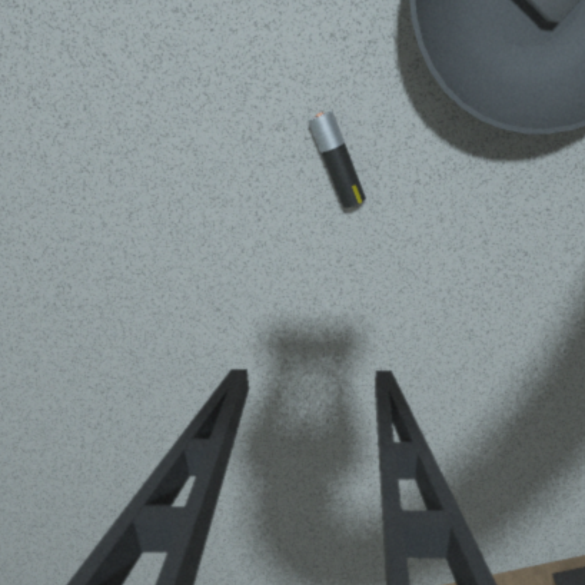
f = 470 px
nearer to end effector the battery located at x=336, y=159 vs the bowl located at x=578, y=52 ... battery
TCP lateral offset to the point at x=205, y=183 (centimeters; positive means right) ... -9.8
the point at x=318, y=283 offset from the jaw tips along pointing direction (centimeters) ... 23.8
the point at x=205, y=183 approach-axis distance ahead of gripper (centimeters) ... 24.2
